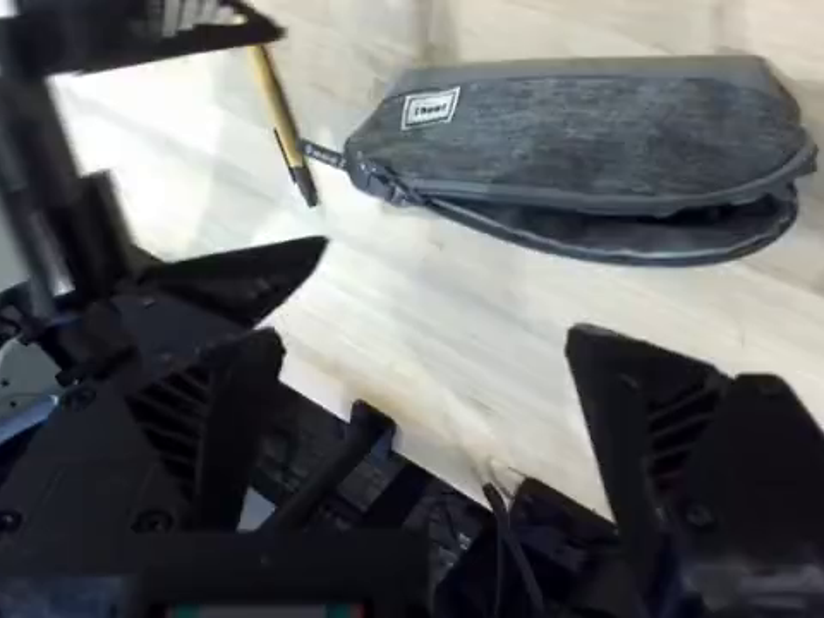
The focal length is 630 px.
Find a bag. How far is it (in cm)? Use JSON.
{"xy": [615, 160], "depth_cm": 27.5}
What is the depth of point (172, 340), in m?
0.290
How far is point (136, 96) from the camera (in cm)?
54.3
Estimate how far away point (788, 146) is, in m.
0.255
